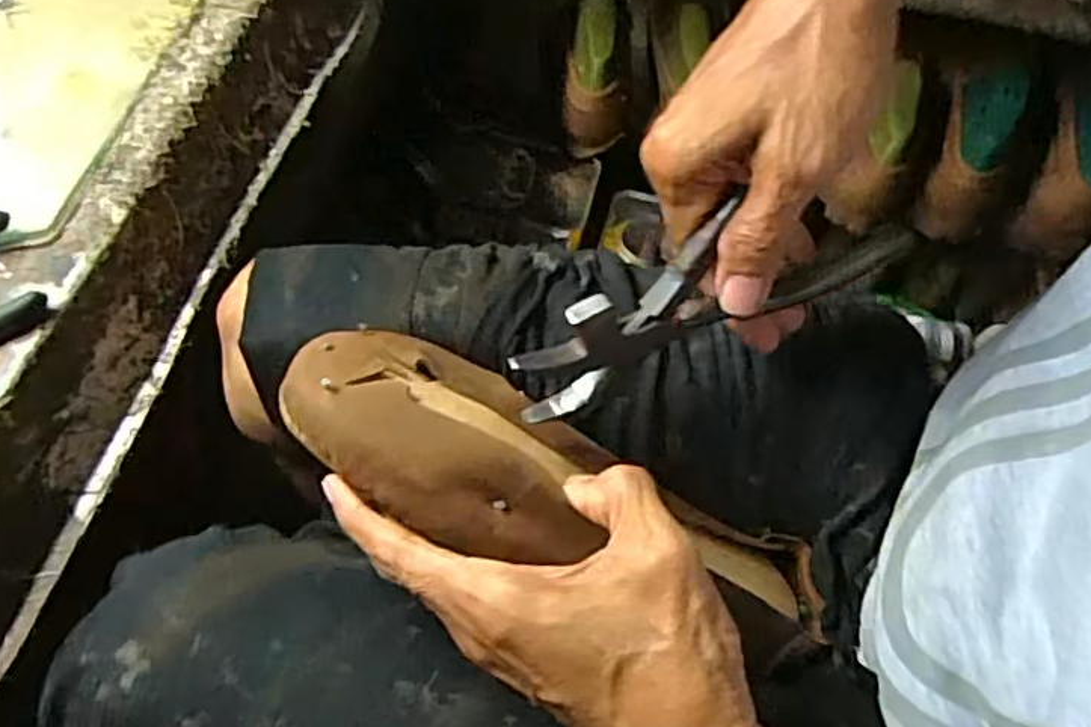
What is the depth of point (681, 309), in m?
0.355
